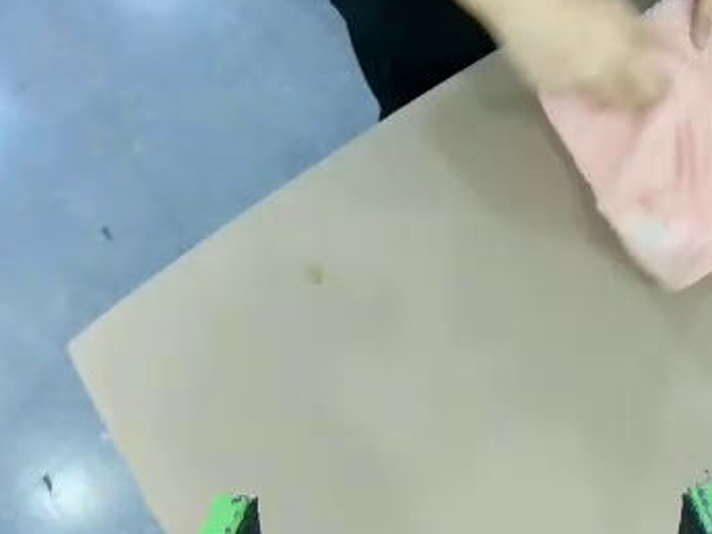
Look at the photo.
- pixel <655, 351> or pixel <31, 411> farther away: pixel <31, 411>
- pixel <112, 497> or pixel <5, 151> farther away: pixel <5, 151>
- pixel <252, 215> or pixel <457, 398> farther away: pixel <252, 215>
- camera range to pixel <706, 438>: 61.2 centimetres
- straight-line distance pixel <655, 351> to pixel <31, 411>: 152.5 centimetres
